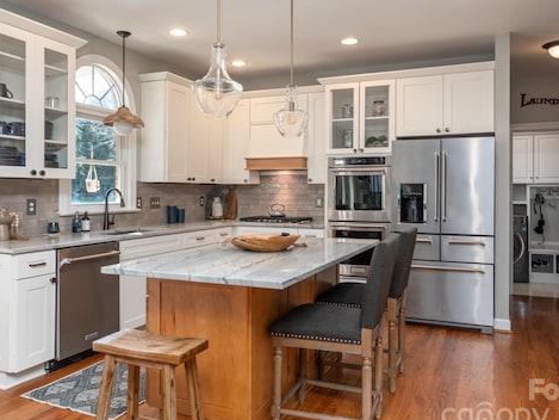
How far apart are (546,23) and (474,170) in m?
1.37

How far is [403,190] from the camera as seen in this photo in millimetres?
4640

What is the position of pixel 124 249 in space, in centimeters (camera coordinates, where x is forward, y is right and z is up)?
(385, -124, -32)

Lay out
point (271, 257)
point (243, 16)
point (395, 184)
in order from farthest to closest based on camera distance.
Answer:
point (395, 184), point (243, 16), point (271, 257)

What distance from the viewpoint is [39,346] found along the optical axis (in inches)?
126

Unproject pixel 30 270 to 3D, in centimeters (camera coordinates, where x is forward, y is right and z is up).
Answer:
(308, -160, -38)

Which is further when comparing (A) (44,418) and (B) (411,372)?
(B) (411,372)

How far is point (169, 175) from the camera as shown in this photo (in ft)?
16.2

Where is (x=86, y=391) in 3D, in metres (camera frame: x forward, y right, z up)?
(3.00, -1.19, -1.12)

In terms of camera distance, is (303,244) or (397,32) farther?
(397,32)

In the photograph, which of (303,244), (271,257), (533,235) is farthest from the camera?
(533,235)

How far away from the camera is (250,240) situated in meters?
2.87

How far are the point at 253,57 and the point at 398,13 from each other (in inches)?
70.1

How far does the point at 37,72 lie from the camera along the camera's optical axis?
136 inches

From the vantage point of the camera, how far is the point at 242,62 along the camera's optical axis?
5339 mm

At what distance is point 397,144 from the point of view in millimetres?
4648

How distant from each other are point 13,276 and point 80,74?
209cm

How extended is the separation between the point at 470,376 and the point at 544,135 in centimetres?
440

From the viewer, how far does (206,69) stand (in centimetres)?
569

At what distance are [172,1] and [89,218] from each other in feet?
6.67

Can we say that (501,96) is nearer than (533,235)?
Yes

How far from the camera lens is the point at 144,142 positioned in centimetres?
492

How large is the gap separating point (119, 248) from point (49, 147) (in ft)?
3.07
